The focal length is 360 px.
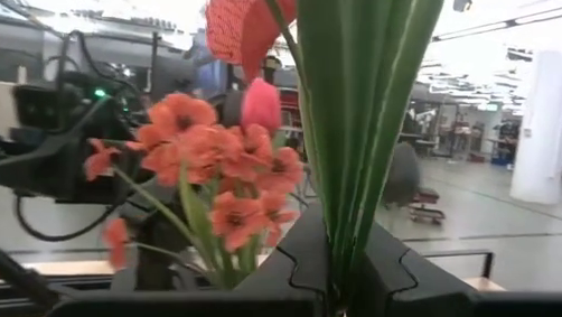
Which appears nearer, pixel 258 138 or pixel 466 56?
pixel 258 138

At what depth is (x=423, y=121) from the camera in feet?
16.219

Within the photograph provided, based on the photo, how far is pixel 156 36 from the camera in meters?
4.332

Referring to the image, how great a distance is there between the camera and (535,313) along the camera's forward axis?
3.5 cm

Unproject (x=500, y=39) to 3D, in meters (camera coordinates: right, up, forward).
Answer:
(2.846, 1.534, 4.527)

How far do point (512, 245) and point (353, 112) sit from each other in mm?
4139

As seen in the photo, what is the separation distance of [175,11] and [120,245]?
14.811 feet

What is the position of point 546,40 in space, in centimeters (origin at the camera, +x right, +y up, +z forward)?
(332.2, 146.8, 434.0)

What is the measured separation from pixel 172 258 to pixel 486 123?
17.254 feet

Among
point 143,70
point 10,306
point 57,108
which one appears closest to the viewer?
point 57,108

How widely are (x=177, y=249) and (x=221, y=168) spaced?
1.202ft

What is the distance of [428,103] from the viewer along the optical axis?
16.019ft

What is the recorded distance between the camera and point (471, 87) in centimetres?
476.8

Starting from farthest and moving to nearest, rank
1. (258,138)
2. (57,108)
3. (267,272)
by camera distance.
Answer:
(57,108) > (258,138) > (267,272)

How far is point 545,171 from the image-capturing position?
4408mm

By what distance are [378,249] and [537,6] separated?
18.102ft

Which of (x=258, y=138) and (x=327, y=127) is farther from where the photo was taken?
(x=258, y=138)

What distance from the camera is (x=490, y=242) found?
3.484m

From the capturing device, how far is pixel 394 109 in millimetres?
73

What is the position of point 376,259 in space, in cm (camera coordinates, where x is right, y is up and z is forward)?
(1.9, -2.0, 7.0)

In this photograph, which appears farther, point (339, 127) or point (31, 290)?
point (31, 290)

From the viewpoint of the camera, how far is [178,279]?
0.591 m

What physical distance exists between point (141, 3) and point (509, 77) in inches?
186.63
